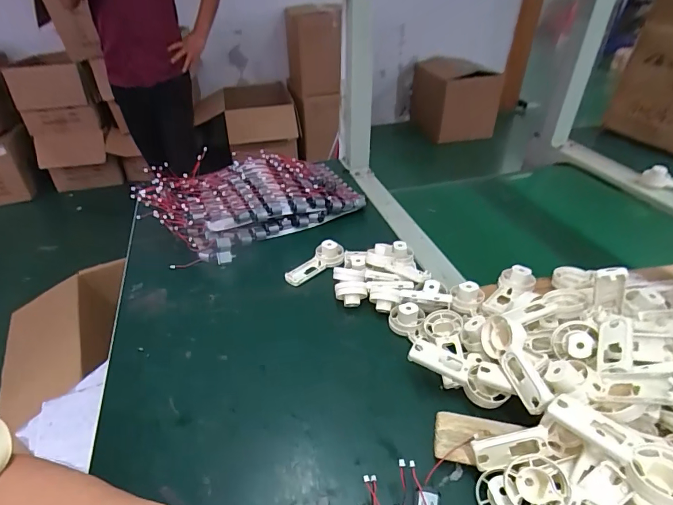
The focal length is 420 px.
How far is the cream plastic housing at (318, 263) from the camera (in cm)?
56.6
